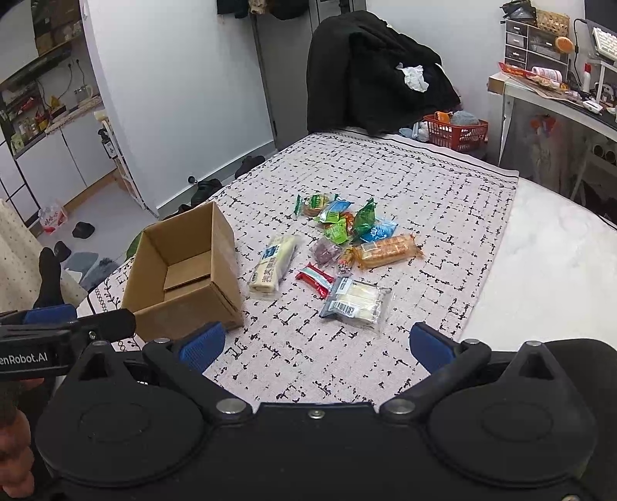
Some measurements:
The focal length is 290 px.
Point to the empty cardboard box. It may not be in the frame, in which case answer n/a.
Answer: column 185, row 270
Does the photo show a long pale pack? Write 1 for yes and 0 for no.
Answer: 1
how about the surface at column 213, row 313, is it farther than 30 in from the camera
Write 1 for yes and 0 for no.
Answer: 0
Estimate, in the real 3D scene, the distance from the surface at column 538, row 128 to the surface at column 343, row 133. A rough figure will do.
Answer: 26 in.
